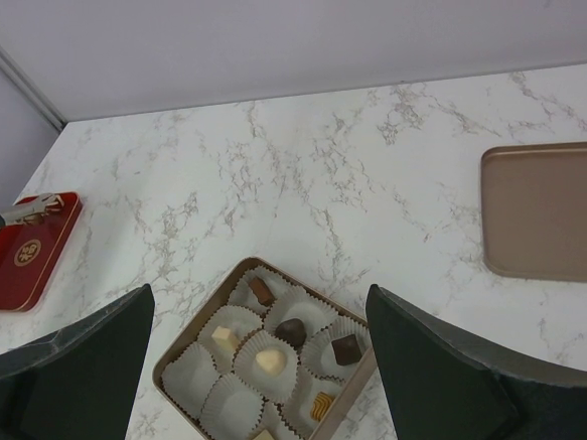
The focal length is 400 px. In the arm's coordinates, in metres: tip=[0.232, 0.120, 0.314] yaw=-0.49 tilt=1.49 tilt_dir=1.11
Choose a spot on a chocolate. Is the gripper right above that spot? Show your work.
Chocolate: at (346, 347)
Where the gripper would land: (359, 434)
Offset right in the picture ≈ 0.001 m
Offset up in the picture ≈ 0.081 m
Picture right, in the arm's axes = (cos(yaw), sin(yaw)) = (cos(-0.49), sin(-0.49)) = (0.882, -0.471)
Picture up, in the arm's axes = (-sin(yaw), cos(yaw)) = (0.471, 0.882)
Move = offset right * picture right + offset up * picture up = 0.001 * (0.882, -0.471) + 0.081 * (0.471, 0.882) = (0.039, 0.071) m
New position = tip + move = (0.232, 0.120) + (0.039, 0.071) = (0.271, 0.191) m
Distance to move = sqrt(0.039^2 + 0.071^2) = 0.081 m
Lined up (within 0.02 m)? 0.081 >= 0.02, so no
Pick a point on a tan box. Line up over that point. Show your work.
Tan box: at (343, 402)
Where the gripper would land: (359, 434)
Offset right in the picture ≈ -0.007 m
Offset up in the picture ≈ 0.024 m
Picture right, in the arm's axes = (cos(yaw), sin(yaw)) = (cos(-0.49), sin(-0.49)) = (0.882, -0.471)
Picture up, in the arm's axes = (-sin(yaw), cos(yaw)) = (0.471, 0.882)
Move = offset right * picture right + offset up * picture up = -0.007 * (0.882, -0.471) + 0.024 * (0.471, 0.882) = (0.005, 0.024) m
New position = tip + move = (0.232, 0.120) + (0.005, 0.024) = (0.237, 0.144) m
Distance to move = sqrt(0.005^2 + 0.024^2) = 0.025 m
Already lined up (within 0.02 m)? 0.025 >= 0.02, so no
